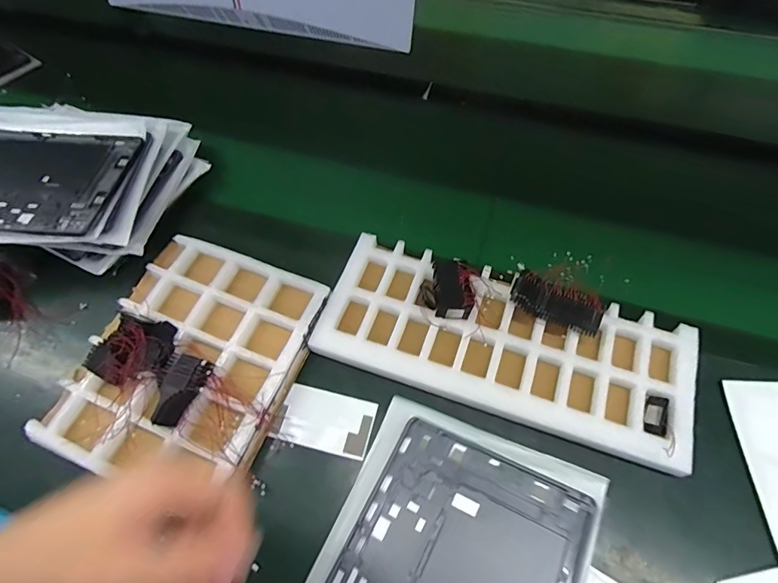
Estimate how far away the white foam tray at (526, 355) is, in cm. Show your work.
Edges: (334, 286), (694, 405)
Real span ≈ 40.2 cm
Span in the image = √((694 − 334)² + (405 − 286)²) = 379 px
Focal length ≈ 440 px
Depth = focal length × real span / span in the image = 440 × 40.2 / 379 = 46.7 cm
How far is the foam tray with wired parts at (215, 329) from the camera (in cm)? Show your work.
Edges: (213, 244), (94, 473)
Real span ≈ 27.0 cm
Span in the image = √((213 − 94)² + (473 − 244)²) = 258 px
Depth = focal length × real span / span in the image = 440 × 27.0 / 258 = 46.0 cm
